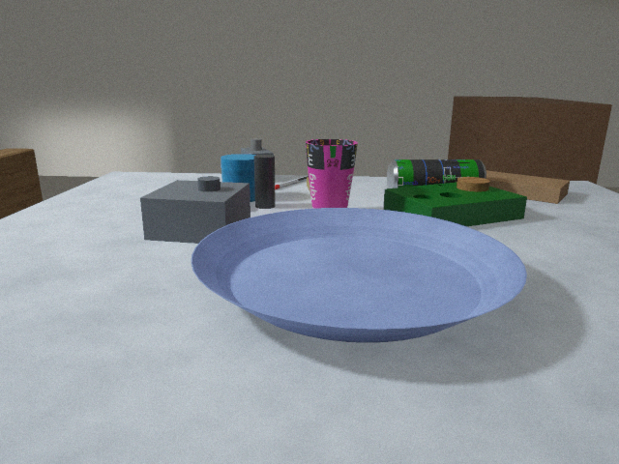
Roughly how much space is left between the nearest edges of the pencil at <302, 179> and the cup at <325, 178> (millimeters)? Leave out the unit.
125
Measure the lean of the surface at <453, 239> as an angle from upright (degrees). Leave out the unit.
49
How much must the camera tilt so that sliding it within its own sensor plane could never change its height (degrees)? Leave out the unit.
72
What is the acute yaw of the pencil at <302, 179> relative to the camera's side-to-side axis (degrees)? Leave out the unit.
57
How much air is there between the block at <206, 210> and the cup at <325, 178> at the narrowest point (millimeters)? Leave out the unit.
75
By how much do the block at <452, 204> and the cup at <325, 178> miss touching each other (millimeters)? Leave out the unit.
48
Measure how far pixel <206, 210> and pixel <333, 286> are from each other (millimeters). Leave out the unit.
171
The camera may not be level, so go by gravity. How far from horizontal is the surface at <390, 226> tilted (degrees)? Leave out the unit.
41
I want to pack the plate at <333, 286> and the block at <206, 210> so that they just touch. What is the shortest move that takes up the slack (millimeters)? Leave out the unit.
19
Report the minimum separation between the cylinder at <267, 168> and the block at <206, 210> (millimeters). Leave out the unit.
55
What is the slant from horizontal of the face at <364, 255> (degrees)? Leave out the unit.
0
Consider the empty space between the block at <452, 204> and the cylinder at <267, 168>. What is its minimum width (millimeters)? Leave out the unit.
143
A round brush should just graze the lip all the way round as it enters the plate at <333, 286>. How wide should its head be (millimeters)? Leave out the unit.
261
